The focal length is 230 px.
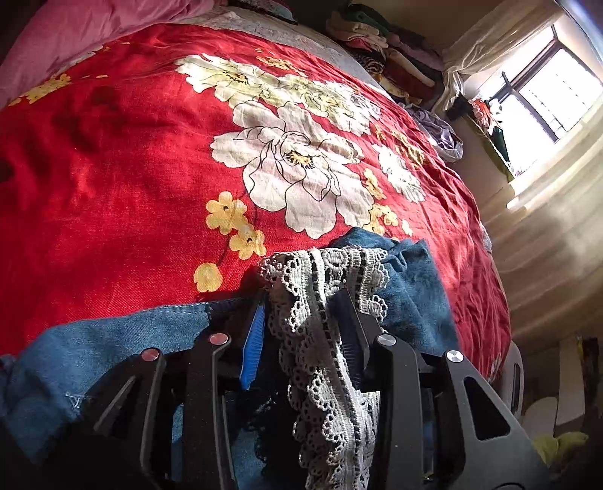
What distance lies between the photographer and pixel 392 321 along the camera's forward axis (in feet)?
0.427

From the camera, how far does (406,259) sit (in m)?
0.162

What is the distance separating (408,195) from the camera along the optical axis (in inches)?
11.79

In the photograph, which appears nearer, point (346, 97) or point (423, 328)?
point (423, 328)

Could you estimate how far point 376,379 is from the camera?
0.063 metres

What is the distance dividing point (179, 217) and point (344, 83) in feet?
1.696

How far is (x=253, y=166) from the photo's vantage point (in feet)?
0.556

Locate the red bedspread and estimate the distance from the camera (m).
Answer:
[113, 188], 0.109 m

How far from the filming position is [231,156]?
0.538ft

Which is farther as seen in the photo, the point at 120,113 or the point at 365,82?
the point at 365,82

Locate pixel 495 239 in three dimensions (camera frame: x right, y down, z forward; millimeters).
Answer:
(1315, -8, 1153)

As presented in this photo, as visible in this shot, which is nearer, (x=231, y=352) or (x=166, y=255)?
(x=231, y=352)

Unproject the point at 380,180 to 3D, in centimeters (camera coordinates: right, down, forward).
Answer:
(9.7, -7.3, 26.5)

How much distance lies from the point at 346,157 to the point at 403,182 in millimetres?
121

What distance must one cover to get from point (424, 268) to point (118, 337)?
20.2cm

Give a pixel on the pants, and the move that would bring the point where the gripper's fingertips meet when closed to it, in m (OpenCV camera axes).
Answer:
(414, 286), offset (0.086, 0.000, 0.026)

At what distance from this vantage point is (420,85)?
4.344 feet

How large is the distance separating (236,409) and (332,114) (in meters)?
0.329

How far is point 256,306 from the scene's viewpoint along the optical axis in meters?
0.096

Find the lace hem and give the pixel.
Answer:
(328,301)
